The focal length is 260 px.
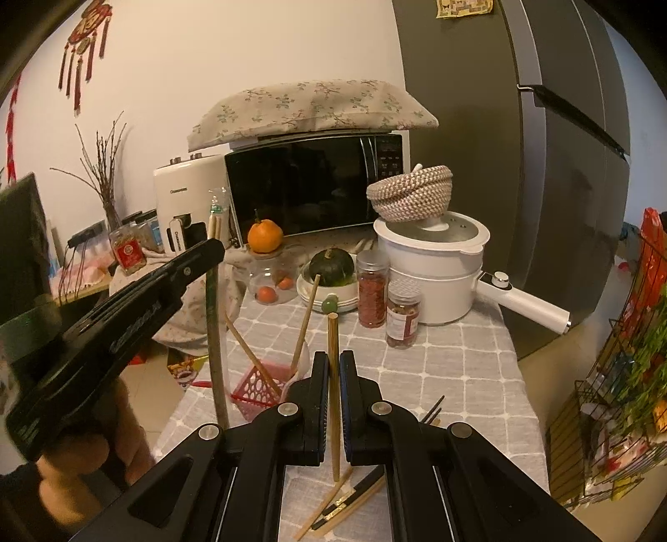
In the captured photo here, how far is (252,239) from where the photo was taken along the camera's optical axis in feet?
1.74

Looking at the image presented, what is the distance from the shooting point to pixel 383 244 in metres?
0.46

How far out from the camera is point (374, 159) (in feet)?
1.87

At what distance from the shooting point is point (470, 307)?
49.6cm

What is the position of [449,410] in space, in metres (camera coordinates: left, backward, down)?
(-0.171, -0.331, 0.176)

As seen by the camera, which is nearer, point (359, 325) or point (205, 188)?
point (359, 325)

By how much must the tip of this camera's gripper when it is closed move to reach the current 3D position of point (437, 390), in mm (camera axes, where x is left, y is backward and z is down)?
(-161, -237, 117)

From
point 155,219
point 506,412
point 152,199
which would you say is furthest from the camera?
point 152,199

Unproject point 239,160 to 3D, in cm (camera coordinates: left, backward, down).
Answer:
(22.2, -51.1, -30.9)

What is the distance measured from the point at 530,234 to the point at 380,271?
36.0 centimetres

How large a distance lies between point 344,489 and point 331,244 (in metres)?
0.59

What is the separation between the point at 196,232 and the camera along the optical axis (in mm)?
625

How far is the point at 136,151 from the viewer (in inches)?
25.09

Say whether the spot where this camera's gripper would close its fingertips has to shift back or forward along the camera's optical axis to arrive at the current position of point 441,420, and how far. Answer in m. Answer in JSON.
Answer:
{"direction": "forward", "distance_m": 0.191}

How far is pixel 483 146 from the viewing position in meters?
0.49

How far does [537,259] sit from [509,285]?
0.17 meters

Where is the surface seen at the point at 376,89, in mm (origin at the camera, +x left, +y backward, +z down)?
(-98, -465, -485)

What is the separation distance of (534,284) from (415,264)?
36.2cm

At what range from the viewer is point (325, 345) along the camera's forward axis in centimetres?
47.4

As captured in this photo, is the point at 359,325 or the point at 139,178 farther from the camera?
the point at 139,178

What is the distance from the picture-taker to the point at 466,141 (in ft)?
1.80

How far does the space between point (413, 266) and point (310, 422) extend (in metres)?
0.39

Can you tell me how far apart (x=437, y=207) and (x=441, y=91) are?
505 mm

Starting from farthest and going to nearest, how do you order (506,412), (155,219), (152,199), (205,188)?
(152,199)
(155,219)
(205,188)
(506,412)

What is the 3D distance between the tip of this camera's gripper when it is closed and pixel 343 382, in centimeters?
3.5

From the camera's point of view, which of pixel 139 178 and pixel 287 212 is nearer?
pixel 287 212

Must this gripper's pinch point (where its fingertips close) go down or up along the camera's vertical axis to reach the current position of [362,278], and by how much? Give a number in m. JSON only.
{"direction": "up", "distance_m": 0.063}
